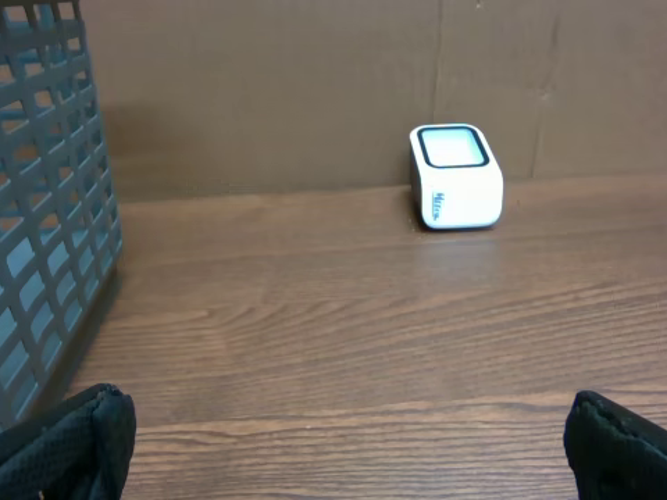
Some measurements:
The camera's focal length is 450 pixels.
1. Roughly how much farther back than the spot at pixel (330, 253) is the spot at pixel (659, 161), in centimeters?
14.6 cm
2. Depth ordering question: the spot at pixel (120, 472) in front of the spot at pixel (530, 199) relative to the camera? (Y/N)
Y
3. I'm trying to tell which is farther from the camera, the spot at pixel (452, 22) or the spot at pixel (323, 334).
the spot at pixel (452, 22)
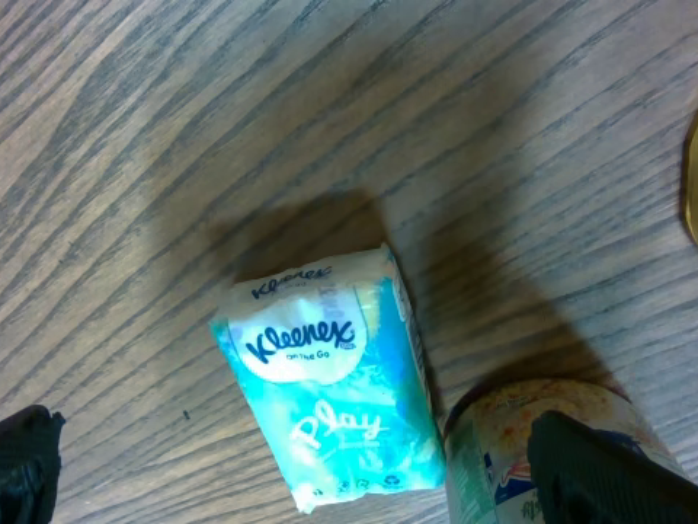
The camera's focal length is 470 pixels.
4. Roughly how much farther back than the spot at pixel (621, 502) is the spot at pixel (70, 288), in centimeters?
8.1 cm
5. Depth ordering question: the spot at pixel (418, 42) in front of the spot at pixel (23, 374) relative to the camera? (Y/N)
Y
6. I'm trying to tell which is farther from the camera, the spot at pixel (532, 454) or the spot at pixel (387, 57).
the spot at pixel (387, 57)
